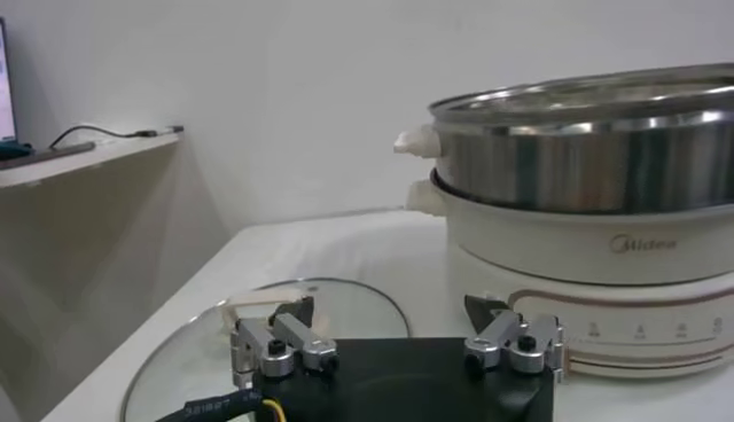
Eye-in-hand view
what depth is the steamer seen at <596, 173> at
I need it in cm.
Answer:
24.8
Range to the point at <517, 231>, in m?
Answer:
0.291
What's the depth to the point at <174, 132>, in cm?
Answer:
74.3
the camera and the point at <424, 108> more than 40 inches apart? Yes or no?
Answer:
no
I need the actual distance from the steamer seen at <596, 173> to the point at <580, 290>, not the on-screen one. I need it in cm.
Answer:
8.9
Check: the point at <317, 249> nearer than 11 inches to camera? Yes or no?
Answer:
no
